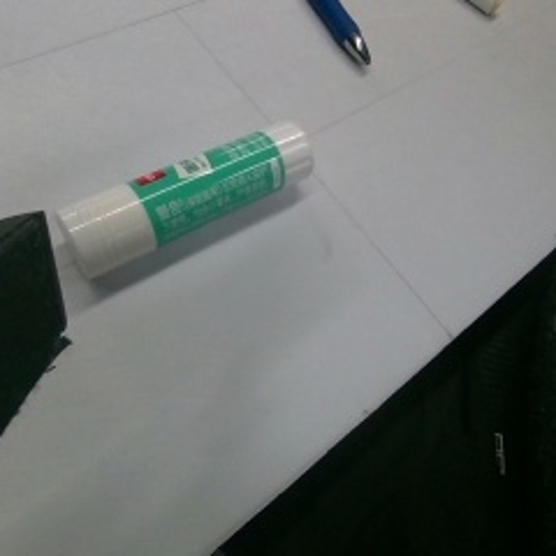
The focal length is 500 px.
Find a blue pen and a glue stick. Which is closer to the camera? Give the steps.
Blue pen: pixel (346, 35), depth ≈ 25.1 cm
Glue stick: pixel (126, 221), depth ≈ 16.7 cm
Comparison: 16.7 < 25.1
Closer to the camera: glue stick
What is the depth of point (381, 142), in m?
0.236
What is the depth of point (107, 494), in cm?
15.3
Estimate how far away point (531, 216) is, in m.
0.239
